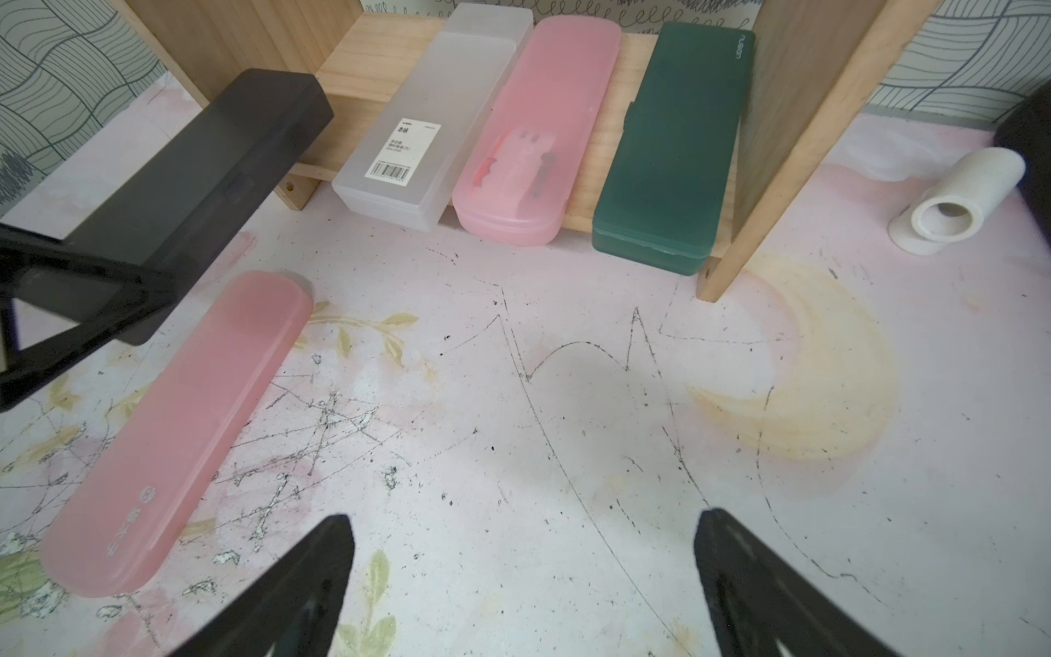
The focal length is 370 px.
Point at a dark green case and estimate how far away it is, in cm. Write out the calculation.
Pixel: (670, 148)
Edge pixels: (622, 127), (732, 157)
Size in pixels = sqrt((732 - 622)**2 + (157 - 127)**2) = 114 px
Real size ~ 7.0 cm
Distance from the camera = focal length * real size / size in pixels = 370 * 7.0 / 114 = 22.7 cm
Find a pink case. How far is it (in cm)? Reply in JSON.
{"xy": [535, 136], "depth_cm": 25.6}
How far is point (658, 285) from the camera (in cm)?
29.6
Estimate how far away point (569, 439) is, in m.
0.251
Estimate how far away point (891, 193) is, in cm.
31.5
